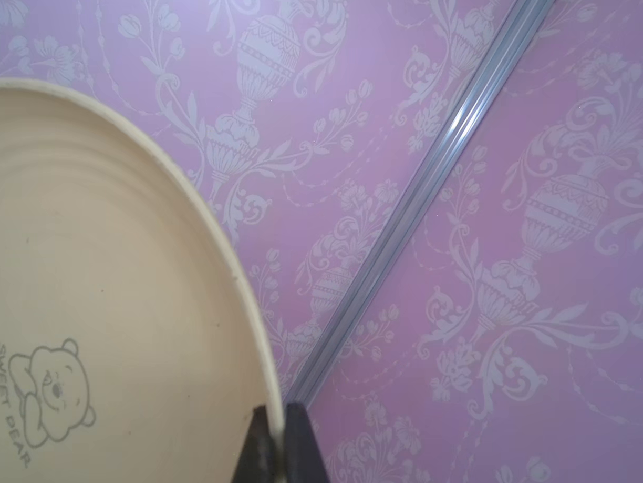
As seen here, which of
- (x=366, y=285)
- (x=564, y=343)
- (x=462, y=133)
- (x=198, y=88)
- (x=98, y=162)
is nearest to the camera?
(x=98, y=162)

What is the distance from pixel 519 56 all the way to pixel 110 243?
0.64 m

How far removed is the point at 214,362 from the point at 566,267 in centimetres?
48.0

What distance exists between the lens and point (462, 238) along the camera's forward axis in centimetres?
57.4

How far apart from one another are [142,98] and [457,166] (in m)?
0.49

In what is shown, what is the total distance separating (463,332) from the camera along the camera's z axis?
54.3cm

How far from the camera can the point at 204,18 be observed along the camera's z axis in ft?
1.27

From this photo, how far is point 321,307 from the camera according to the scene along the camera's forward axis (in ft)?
2.25

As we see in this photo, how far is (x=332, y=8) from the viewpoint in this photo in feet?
1.47

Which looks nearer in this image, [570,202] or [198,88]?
[198,88]

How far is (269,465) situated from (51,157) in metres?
0.11

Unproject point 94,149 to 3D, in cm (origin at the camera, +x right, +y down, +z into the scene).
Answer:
(-7.4, -2.8, 10.5)

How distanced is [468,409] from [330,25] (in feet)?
1.66

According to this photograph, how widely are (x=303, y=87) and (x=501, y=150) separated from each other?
30.7cm

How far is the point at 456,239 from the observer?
58.4 cm

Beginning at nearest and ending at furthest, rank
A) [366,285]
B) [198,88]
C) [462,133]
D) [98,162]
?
[98,162] → [198,88] → [462,133] → [366,285]

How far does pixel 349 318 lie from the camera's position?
27.28 inches

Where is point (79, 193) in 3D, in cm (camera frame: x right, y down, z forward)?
(-8.2, -1.5, 10.9)

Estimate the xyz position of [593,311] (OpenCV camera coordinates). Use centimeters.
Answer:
(29.4, 7.0, 43.8)

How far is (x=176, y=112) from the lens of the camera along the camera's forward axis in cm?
41.9

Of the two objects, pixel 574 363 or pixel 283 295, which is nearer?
pixel 574 363

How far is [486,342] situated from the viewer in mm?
517

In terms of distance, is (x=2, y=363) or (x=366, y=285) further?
(x=366, y=285)
